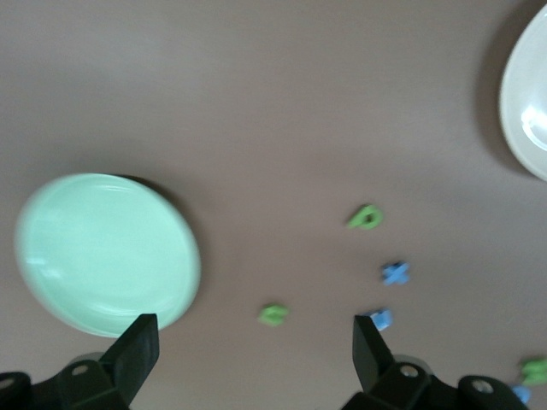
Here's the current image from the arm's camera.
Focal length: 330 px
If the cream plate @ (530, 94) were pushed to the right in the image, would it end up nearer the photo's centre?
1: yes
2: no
2
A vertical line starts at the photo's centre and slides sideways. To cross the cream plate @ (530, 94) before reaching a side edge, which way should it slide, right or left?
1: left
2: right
2
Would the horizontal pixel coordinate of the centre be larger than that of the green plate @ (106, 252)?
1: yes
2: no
1
